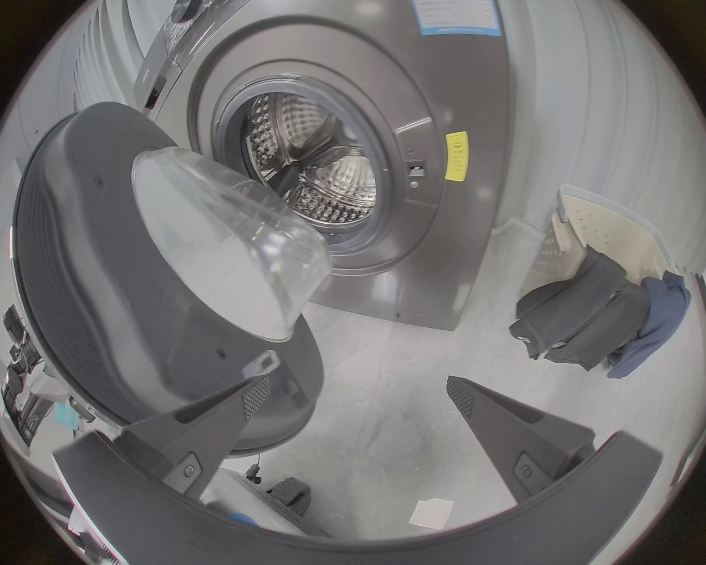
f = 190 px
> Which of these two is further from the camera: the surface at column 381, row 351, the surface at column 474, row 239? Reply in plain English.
From the camera's viewpoint, the farther of the surface at column 381, row 351 and the surface at column 474, row 239 is the surface at column 381, row 351.
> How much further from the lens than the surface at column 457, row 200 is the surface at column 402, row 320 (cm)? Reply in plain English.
Subtracting the depth of the surface at column 457, row 200 from that of the surface at column 402, row 320 gives 33.5 cm.
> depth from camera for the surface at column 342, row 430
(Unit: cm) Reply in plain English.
Seen from the camera, the surface at column 342, row 430 lies at a depth of 43.7 cm.
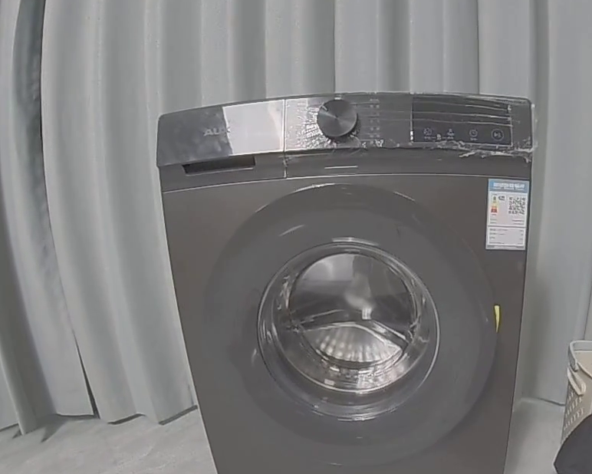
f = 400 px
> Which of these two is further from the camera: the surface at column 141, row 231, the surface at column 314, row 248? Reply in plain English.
From the camera's viewpoint, the farther of the surface at column 141, row 231 and the surface at column 314, row 248 is the surface at column 141, row 231.
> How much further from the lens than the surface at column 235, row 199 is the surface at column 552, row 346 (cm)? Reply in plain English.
Subtracting the depth of the surface at column 235, row 199 from that of the surface at column 552, row 346 gives 41.2 cm.
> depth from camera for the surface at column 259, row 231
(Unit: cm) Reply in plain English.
Seen from the camera, the surface at column 259, row 231 lies at a depth of 63.6 cm.
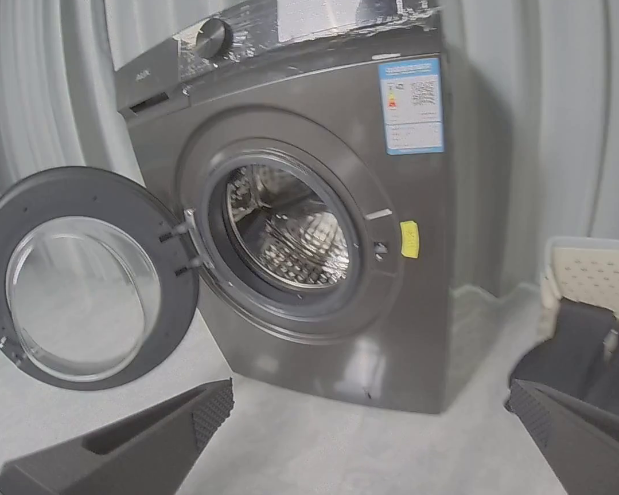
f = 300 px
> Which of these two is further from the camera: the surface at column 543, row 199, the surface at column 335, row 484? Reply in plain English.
From the camera's viewpoint, the farther of the surface at column 543, row 199 and the surface at column 335, row 484 is the surface at column 543, row 199.
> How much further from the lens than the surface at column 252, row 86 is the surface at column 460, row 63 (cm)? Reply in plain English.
Subtracting the depth of the surface at column 252, row 86 from that of the surface at column 460, row 63 gives 28.4 cm.
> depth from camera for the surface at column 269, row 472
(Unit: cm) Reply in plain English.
Seen from the camera, the surface at column 269, row 472 lies at a depth of 58.2 cm.
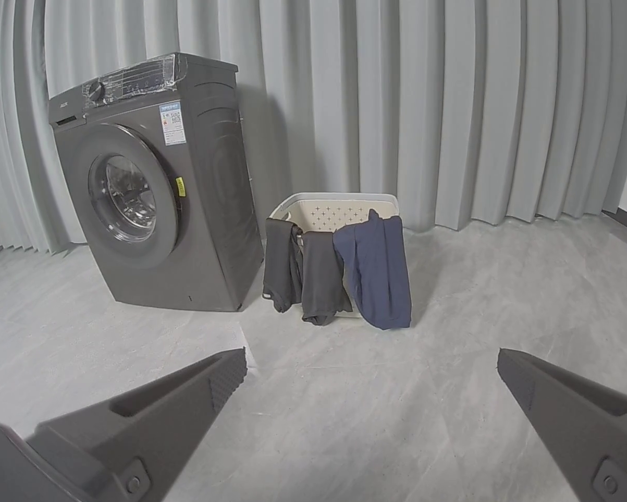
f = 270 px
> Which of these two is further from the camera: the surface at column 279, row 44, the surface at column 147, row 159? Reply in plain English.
From the camera's viewpoint, the farther of the surface at column 279, row 44 and the surface at column 147, row 159 is the surface at column 279, row 44.
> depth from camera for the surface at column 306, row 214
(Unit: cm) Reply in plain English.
Seen from the camera, the surface at column 306, row 214 lies at a depth of 100.6 cm.
